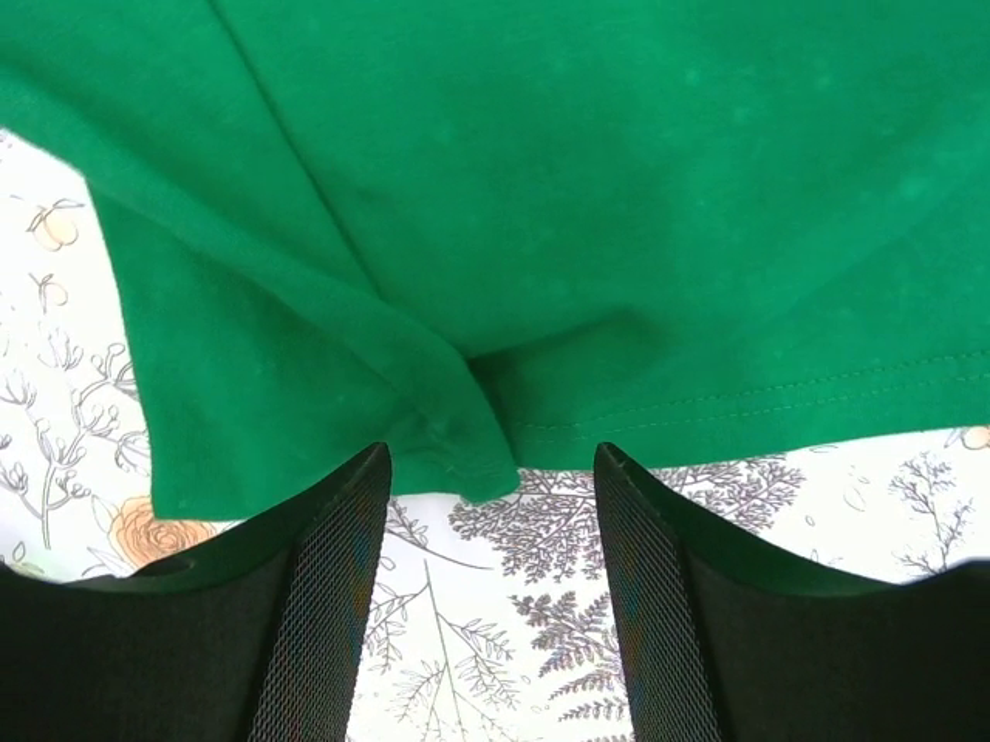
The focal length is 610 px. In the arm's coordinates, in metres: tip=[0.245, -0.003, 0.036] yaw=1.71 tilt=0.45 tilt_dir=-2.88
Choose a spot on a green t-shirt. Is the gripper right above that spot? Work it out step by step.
Green t-shirt: at (492, 238)
Spot straight below the gripper: (494, 420)
Gap right in the picture ≈ 0.000 m
Gap up in the picture ≈ 0.048 m
Picture right, in the arm's axes = (cos(yaw), sin(yaw)) = (cos(1.71), sin(1.71)) = (-0.139, 0.990)
Picture up, in the arm's axes = (-sin(yaw), cos(yaw)) = (-0.990, -0.139)
Move = gap right * picture right + gap up * picture up = 0.000 * (-0.139, 0.990) + 0.048 * (-0.990, -0.139) = (-0.048, -0.007) m
Goal = tip + move = (0.245, -0.003) + (-0.048, -0.007) = (0.197, -0.010) m
Length of the move = sqrt((-0.048)^2 + (-0.007)^2) = 0.049 m
Lined up (within 0.02 m)? 0.049 >= 0.02, so no
